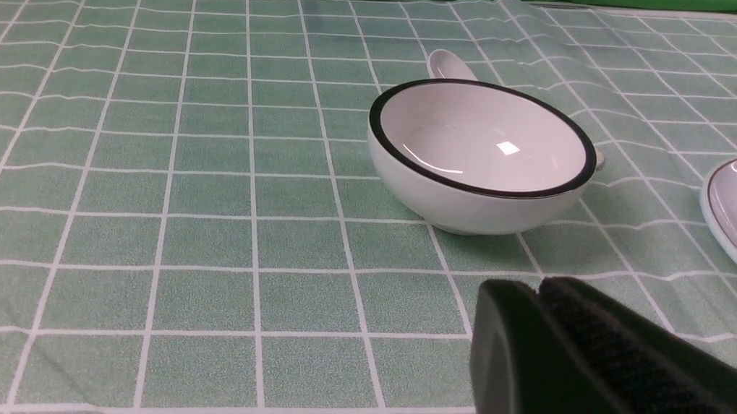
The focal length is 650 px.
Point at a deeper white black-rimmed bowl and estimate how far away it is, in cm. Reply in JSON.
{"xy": [480, 157], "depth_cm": 37.2}
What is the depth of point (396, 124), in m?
0.357
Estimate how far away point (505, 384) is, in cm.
9.8
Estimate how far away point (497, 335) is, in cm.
10.3
